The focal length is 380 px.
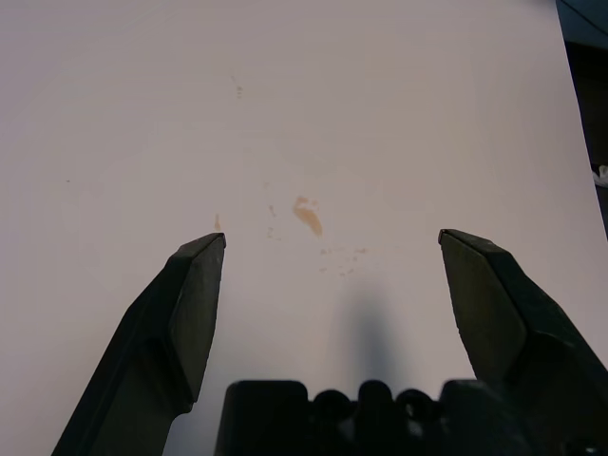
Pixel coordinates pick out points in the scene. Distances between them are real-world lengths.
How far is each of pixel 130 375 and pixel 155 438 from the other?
0.058 ft

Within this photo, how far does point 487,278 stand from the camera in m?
0.093

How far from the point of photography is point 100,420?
0.197 ft

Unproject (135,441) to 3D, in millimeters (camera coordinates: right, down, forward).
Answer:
(-32, 40, 70)

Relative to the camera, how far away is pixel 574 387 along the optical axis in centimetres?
6.8

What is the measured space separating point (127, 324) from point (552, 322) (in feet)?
0.285

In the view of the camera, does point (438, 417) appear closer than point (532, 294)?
Yes

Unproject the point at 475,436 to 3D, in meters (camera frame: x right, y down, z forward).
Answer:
(0.025, 0.031, 0.055)

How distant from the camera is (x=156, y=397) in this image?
0.077 meters

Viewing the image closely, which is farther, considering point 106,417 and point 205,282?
point 205,282

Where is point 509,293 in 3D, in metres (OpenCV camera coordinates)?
(0.045, 0.014, 0.084)

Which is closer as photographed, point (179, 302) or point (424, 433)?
point (424, 433)

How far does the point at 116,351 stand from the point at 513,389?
84 millimetres

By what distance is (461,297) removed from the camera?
107 mm

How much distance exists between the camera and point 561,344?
0.071 m

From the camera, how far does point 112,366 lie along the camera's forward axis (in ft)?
0.225

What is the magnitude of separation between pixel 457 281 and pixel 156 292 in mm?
83

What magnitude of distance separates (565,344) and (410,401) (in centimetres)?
3.4

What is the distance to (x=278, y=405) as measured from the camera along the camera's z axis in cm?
6.1

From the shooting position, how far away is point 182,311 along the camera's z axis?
8.4 cm
